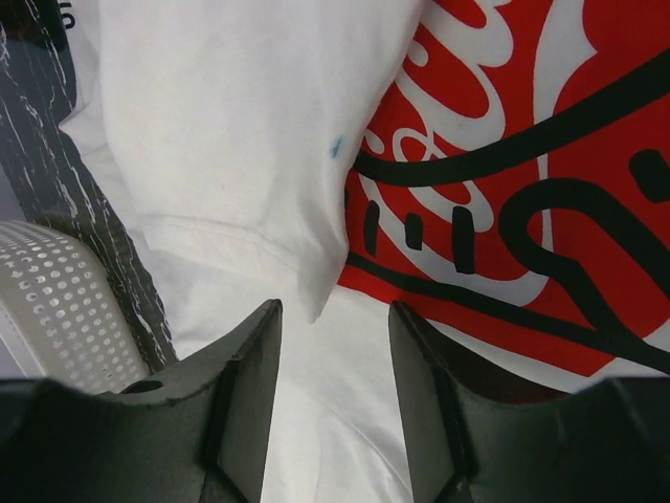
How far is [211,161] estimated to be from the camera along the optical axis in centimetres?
19.5

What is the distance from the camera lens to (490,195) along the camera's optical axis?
0.375ft

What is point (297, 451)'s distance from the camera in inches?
10.54

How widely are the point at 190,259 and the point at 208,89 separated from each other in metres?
0.115

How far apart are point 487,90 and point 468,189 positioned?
0.027 meters

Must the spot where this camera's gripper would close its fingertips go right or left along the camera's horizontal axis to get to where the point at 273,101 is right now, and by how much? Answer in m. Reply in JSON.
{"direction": "left", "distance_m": 0.023}

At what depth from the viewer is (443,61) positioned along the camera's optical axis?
108 mm

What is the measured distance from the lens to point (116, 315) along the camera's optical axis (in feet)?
1.325

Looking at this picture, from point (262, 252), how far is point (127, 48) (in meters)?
0.109

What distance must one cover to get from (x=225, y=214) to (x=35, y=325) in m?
0.256

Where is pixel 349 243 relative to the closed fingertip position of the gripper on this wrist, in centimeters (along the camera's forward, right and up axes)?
(0.9, 0.6, 2.4)

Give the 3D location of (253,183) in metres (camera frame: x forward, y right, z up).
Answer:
(0.181, -0.038, 0.032)

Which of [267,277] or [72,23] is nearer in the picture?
[267,277]

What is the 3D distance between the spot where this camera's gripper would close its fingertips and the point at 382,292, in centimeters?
2.1

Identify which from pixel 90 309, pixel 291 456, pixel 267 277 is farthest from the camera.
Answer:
pixel 90 309

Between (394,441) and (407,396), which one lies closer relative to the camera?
(407,396)

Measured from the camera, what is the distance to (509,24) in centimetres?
9.5

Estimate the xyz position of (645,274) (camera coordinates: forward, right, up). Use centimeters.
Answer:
(9.7, 7.3, -0.4)

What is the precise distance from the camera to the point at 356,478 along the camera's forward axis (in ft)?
0.733

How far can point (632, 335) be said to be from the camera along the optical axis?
10.4cm

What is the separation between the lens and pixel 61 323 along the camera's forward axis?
361 millimetres

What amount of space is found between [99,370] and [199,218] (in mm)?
262

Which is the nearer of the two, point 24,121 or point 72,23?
point 72,23

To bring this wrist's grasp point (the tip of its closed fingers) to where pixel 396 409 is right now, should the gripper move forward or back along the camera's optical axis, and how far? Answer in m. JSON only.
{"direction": "forward", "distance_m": 0.031}

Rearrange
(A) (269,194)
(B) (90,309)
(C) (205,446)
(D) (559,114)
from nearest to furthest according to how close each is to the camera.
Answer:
(C) (205,446)
(D) (559,114)
(A) (269,194)
(B) (90,309)

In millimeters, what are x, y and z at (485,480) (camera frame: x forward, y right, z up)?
(61, 22, -34)
